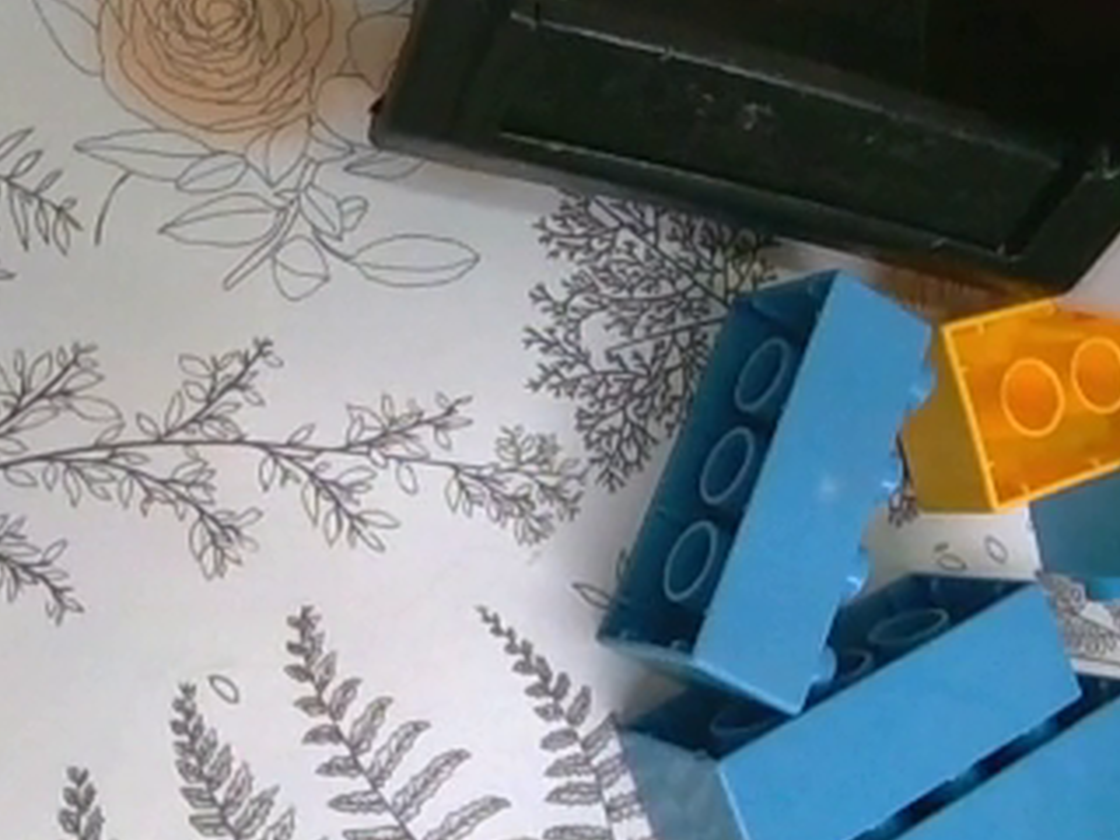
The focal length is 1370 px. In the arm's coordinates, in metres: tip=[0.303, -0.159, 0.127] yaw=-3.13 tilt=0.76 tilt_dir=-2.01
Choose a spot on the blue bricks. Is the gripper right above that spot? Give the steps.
Blue bricks: pixel (855, 663)
Spot straight below the gripper: (205, 643)
Error right in the image ~ 0.097 m
Error up in the image ~ -0.005 m
Image right, in the arm's axes = (cos(yaw), sin(yaw)) = (cos(-3.13), sin(-3.13)) = (-1.000, -0.012)
Image up, in the arm's axes = (-sin(yaw), cos(yaw)) = (0.012, -1.000)
Move = error right * image right + error up * image up = 0.097 * (-1.000, -0.012) + (-0.005) * (0.012, -1.000) = (-0.097, 0.004) m
New position = tip + move = (0.303, -0.159) + (-0.097, 0.004) = (0.206, -0.155) m
Distance to move = sqrt((-0.097)**2 + 0.004**2) = 0.097 m
Lined up (within 0.02 m)? 0.097 >= 0.02, so no
